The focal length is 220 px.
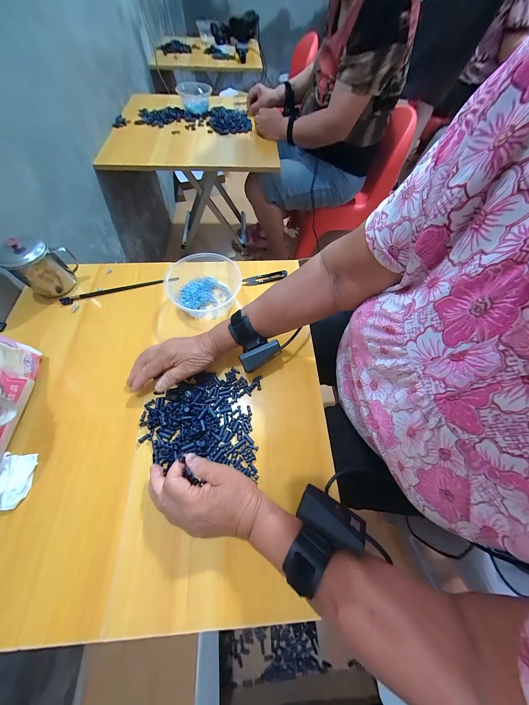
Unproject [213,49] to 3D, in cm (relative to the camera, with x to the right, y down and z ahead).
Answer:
(-26.2, -156.0, 114.2)

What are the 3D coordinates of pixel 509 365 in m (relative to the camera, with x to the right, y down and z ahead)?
(0.170, 0.009, 0.154)

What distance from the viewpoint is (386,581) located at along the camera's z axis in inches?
8.06

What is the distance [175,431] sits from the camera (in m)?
0.351

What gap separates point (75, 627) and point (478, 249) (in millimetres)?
544

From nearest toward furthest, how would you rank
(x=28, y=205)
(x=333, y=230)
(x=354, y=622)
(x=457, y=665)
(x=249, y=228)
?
1. (x=457, y=665)
2. (x=354, y=622)
3. (x=28, y=205)
4. (x=333, y=230)
5. (x=249, y=228)

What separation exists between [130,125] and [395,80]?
88.1 cm

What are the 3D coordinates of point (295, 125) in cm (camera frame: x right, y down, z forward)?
(10.2, -73.8, 72.2)

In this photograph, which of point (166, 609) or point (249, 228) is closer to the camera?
point (166, 609)

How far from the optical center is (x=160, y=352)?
0.345 meters

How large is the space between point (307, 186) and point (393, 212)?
31.66 inches

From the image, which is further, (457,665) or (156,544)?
(156,544)

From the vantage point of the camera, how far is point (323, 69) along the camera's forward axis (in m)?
0.714

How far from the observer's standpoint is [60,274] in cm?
45.3

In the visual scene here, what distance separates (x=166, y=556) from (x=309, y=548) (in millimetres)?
189

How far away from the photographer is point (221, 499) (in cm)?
26.1

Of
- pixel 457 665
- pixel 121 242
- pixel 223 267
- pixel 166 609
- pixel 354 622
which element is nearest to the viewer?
pixel 457 665

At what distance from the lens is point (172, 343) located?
0.359 meters

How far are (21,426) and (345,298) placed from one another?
1.755ft

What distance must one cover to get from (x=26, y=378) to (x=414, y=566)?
3.368 feet

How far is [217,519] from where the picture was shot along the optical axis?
258mm

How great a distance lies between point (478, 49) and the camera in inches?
44.64

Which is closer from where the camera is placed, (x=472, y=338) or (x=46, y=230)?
(x=472, y=338)
